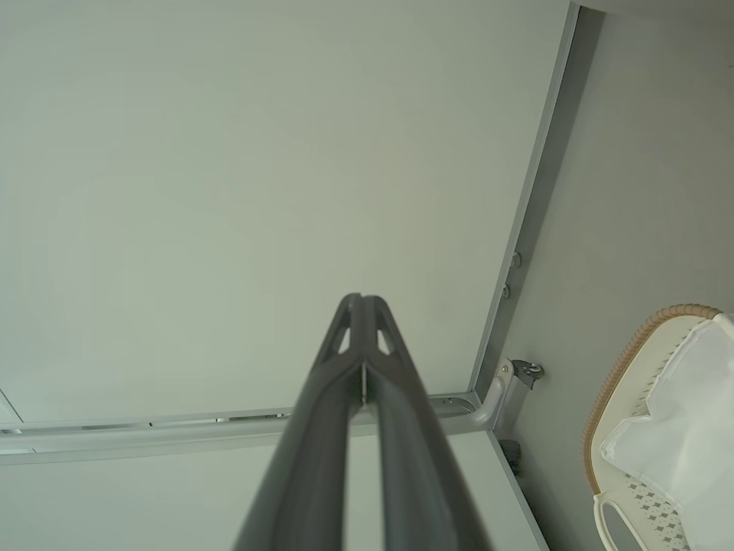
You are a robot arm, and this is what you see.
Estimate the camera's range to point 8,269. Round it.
64 cm.
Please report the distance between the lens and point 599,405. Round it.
47 cm.
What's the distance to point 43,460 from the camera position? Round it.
76 cm.
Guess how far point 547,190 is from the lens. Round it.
79 cm.
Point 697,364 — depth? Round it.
41 cm.
